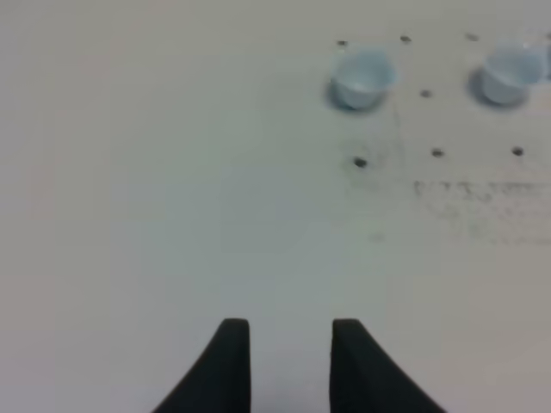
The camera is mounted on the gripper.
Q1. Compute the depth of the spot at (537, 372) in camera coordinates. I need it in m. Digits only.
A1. 0.340

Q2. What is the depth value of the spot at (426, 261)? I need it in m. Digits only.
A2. 0.380

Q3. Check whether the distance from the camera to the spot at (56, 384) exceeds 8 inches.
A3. yes

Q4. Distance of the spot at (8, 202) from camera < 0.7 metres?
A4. yes

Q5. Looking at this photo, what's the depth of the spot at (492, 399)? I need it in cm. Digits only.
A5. 32.8

